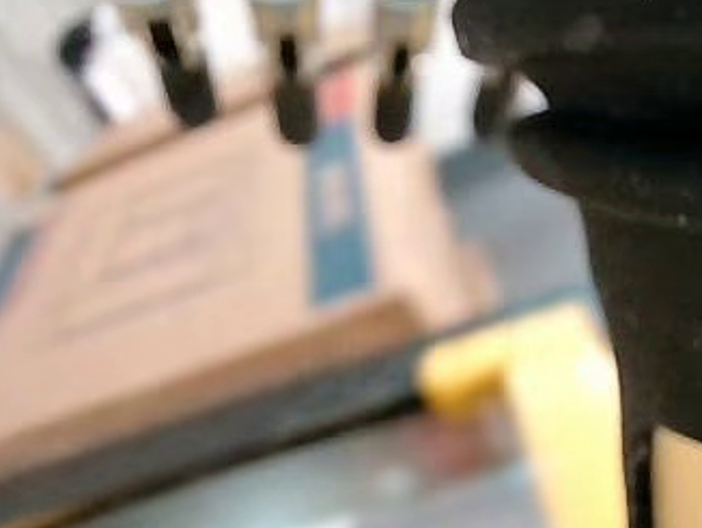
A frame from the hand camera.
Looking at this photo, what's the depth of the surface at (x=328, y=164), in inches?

The surface at (x=328, y=164) sits about 29.4 inches away.

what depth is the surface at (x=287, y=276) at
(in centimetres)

62.7 centimetres from the camera.

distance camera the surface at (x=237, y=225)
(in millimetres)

722 millimetres or so.

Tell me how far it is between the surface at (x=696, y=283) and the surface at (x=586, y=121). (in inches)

0.9 inches or so.

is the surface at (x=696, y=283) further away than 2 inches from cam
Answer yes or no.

Yes.

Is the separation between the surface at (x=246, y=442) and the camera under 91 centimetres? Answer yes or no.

Yes.

